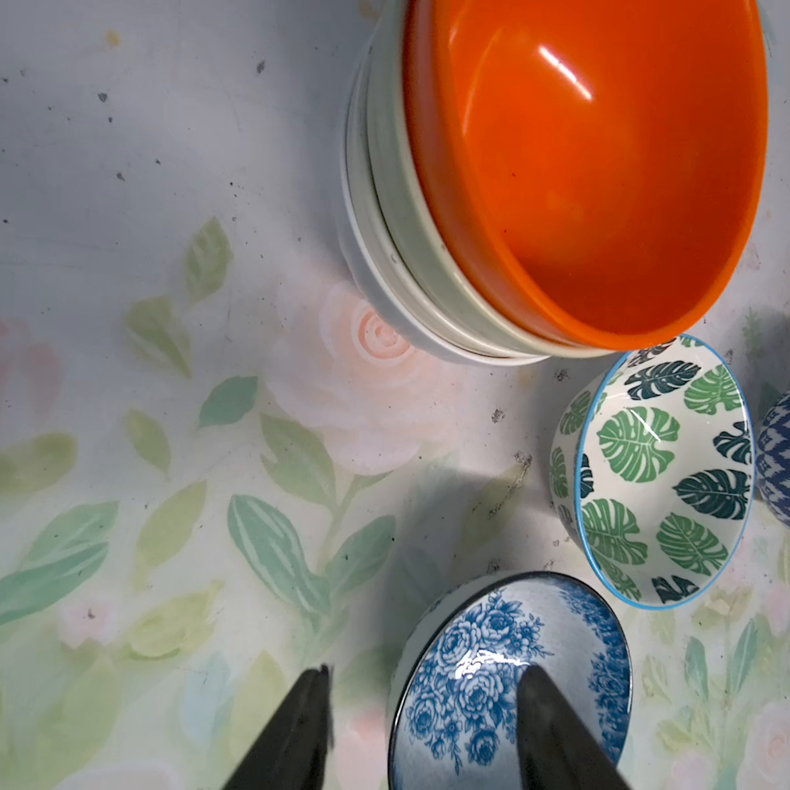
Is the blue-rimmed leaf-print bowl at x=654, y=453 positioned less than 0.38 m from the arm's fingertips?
yes
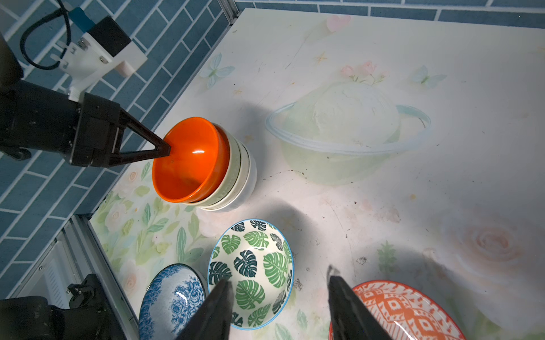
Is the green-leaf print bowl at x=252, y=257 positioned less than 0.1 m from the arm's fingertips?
no
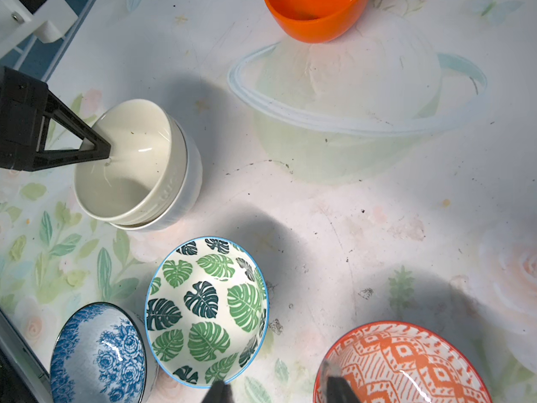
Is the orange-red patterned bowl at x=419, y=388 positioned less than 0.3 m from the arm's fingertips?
yes
